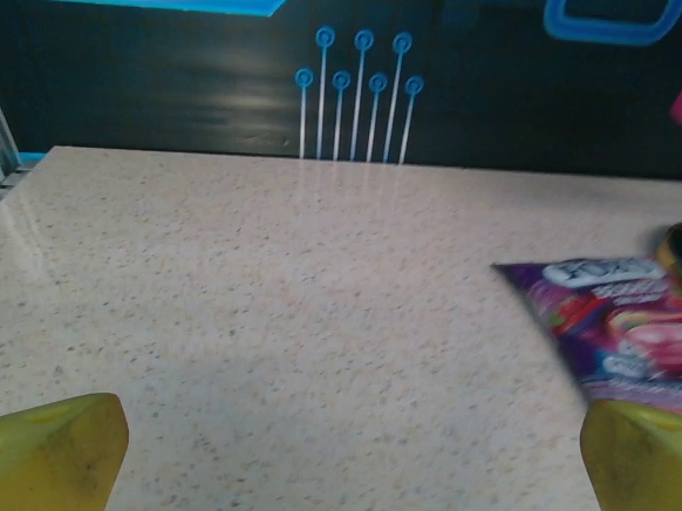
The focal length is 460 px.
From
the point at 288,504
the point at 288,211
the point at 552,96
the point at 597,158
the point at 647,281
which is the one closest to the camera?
the point at 288,504

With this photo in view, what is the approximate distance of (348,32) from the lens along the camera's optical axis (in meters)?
0.425

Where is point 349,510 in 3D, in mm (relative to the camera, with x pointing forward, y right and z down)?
(226, 4, 127)

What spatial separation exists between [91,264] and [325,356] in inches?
7.67

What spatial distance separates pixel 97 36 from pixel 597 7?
46.5 centimetres

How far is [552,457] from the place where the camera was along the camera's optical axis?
25.5 centimetres

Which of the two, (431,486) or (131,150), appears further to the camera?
(131,150)

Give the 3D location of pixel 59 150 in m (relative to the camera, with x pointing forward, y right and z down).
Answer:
(0.473, -0.293, -0.109)

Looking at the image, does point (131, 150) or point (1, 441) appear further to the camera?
point (131, 150)

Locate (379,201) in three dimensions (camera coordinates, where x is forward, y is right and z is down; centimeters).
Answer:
(44.5, 3.7, -5.3)

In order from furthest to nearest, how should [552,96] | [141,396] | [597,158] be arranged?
[597,158], [552,96], [141,396]

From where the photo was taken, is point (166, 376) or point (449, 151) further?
point (449, 151)

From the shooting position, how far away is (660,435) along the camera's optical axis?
0.237 ft

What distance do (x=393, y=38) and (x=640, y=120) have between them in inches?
11.35

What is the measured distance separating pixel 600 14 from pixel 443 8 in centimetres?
15.0

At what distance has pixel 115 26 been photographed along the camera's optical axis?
41.5cm

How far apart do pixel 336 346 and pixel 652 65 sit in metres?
0.431

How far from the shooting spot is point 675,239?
1.302 ft

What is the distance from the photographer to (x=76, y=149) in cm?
47.7

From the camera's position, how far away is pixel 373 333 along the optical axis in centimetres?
31.6

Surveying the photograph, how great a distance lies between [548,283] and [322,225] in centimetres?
19.1

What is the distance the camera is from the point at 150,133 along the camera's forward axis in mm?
480

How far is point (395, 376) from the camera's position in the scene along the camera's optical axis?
28.9 cm
